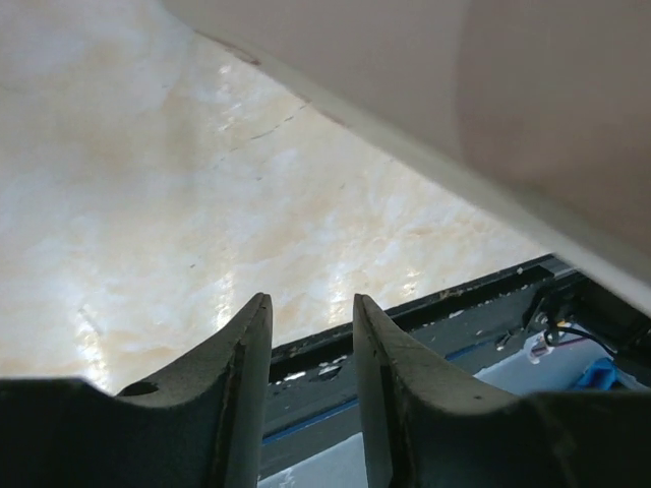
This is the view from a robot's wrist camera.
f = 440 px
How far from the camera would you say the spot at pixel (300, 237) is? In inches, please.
Roughly 9.0 in

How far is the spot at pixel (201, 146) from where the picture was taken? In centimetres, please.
Roughly 16.9 cm

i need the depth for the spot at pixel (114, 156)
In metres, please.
Roughly 0.153 m

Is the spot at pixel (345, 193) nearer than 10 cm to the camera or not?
No

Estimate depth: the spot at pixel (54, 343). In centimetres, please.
Roughly 18.4 cm

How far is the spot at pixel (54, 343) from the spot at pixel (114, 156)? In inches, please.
Roughly 3.5 in

